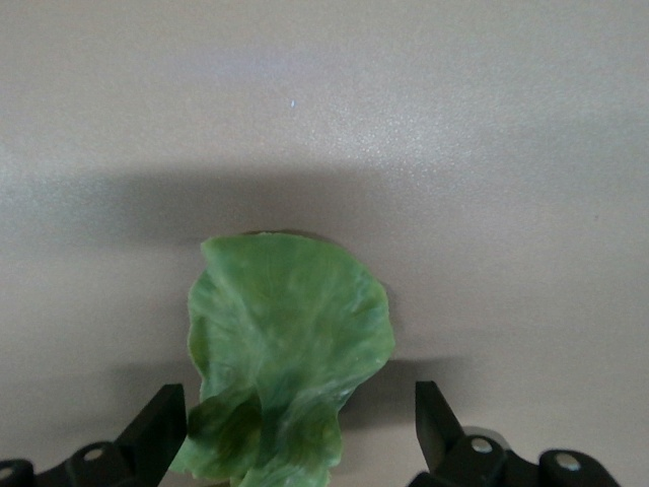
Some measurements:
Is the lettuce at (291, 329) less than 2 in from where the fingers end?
yes
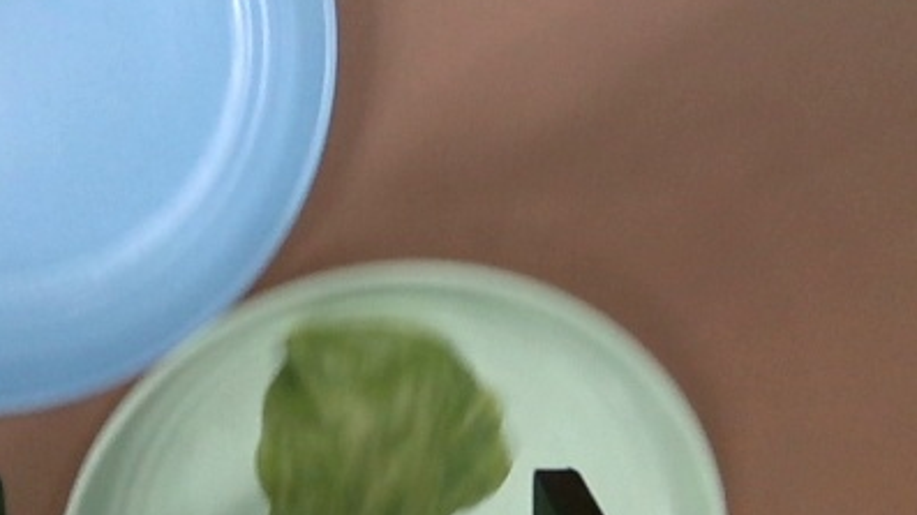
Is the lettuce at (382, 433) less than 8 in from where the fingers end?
yes
